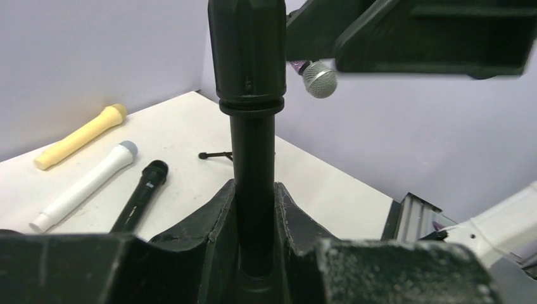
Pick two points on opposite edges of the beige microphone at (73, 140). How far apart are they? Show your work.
Actual size ~ 22.9 cm
Edge pixels: (35, 164), (125, 108)
Size in the image = sqrt((125 - 35)**2 + (164 - 108)**2) = 106 px
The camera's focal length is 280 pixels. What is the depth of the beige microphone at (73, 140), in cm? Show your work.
Depth = focal length * actual size / size in the image = 280 * 22.9 / 106 = 60.5 cm
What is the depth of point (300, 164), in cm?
74.6
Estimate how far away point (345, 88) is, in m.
0.71
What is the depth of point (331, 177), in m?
0.73
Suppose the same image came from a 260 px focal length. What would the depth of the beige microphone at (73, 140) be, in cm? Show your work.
Depth = focal length * actual size / size in the image = 260 * 22.9 / 106 = 56.2 cm
